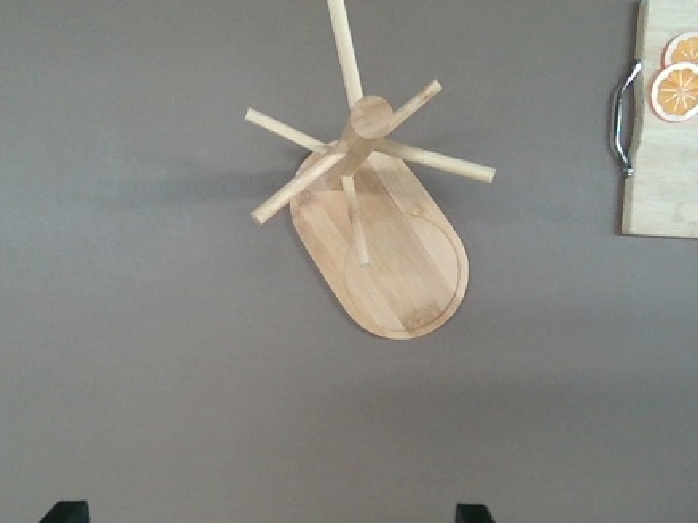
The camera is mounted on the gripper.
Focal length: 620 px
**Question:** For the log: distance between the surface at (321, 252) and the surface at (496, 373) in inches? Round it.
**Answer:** 9 inches or so.

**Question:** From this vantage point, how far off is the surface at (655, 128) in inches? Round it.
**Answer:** The depth is 26 inches.

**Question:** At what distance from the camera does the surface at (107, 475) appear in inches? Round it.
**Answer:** It's 25 inches away.

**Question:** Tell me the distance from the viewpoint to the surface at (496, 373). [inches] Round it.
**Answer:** Somewhere near 26 inches.

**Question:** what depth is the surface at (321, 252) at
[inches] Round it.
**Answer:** About 25 inches from the camera.

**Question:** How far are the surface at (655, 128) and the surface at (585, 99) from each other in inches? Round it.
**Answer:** Estimated: 3 inches.

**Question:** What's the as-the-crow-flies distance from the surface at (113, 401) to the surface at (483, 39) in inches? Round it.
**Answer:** About 21 inches.

